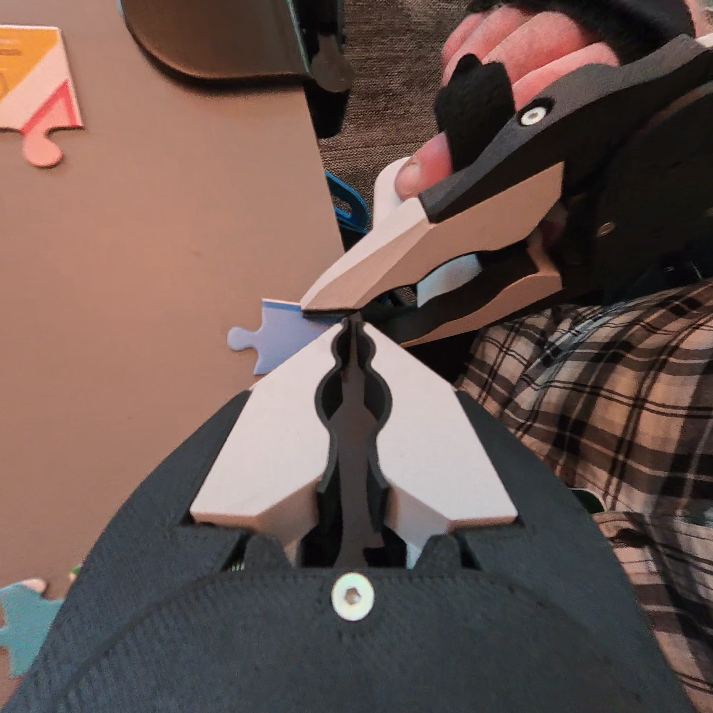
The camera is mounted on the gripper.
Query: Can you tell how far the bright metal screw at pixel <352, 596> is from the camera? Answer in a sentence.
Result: Its depth is about 51 mm.
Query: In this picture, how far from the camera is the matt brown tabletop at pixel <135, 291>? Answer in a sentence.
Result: The depth is 135 mm.
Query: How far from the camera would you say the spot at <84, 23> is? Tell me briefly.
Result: Close to 134 mm.
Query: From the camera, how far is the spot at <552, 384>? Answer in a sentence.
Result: That's 277 mm.
